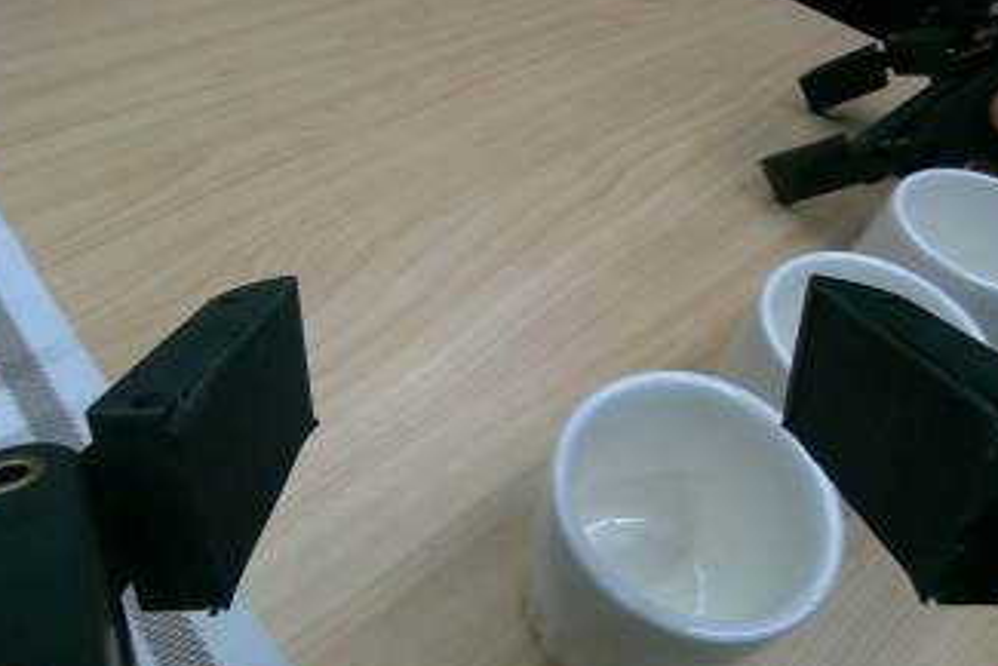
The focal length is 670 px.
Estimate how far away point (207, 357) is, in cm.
7.8
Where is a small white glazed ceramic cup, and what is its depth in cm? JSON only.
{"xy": [692, 526], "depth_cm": 19.5}
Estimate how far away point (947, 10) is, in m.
0.298
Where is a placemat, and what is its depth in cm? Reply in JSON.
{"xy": [1, 397], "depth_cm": 22.0}
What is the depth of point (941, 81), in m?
0.272
